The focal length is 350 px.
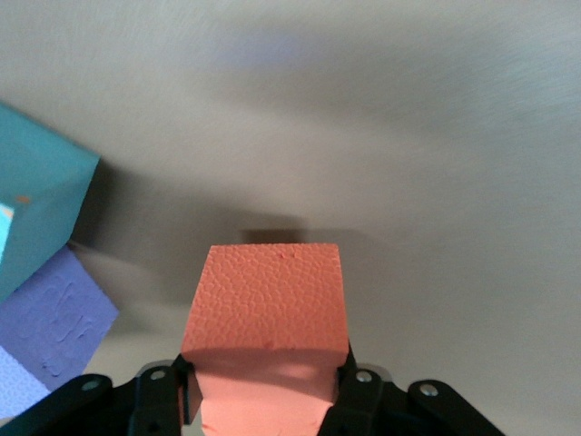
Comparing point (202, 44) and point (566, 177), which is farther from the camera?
point (566, 177)

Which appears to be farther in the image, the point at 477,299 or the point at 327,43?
the point at 477,299

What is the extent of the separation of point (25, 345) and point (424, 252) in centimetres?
20.3

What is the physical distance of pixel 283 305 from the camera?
0.441 ft

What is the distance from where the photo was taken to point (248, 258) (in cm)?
15.5

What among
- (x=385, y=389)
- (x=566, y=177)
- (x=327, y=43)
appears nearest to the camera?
(x=385, y=389)

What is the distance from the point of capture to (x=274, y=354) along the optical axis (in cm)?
12.2

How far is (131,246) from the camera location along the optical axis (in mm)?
197

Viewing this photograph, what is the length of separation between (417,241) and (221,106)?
0.12 metres

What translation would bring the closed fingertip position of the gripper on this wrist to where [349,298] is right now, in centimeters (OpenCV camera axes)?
(4.4, -1.6, 4.8)

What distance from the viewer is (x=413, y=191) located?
0.581 feet

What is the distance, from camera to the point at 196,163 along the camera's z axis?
172mm

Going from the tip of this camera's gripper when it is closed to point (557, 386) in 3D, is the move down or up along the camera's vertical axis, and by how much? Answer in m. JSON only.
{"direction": "down", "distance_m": 0.055}

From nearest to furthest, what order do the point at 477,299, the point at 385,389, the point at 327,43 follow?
the point at 385,389
the point at 327,43
the point at 477,299

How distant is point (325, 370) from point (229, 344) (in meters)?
0.04

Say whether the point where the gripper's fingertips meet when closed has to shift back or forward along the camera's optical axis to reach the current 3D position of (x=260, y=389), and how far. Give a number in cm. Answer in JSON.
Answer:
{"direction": "back", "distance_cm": 3.2}

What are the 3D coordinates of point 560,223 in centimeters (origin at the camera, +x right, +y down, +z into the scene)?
(14.2, 0.1, 18.5)

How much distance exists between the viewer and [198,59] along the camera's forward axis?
0.489 feet

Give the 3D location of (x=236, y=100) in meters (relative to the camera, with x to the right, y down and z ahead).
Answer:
(-0.025, -0.054, 0.157)

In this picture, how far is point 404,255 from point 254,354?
109mm

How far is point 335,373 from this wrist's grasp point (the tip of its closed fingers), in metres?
0.05

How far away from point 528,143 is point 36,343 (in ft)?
0.82

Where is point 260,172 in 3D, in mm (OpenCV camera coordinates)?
(-16, -24, 174)

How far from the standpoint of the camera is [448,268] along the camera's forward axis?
0.657ft

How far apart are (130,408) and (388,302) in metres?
0.15

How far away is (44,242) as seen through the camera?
162 millimetres

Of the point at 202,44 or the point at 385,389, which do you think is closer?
the point at 385,389
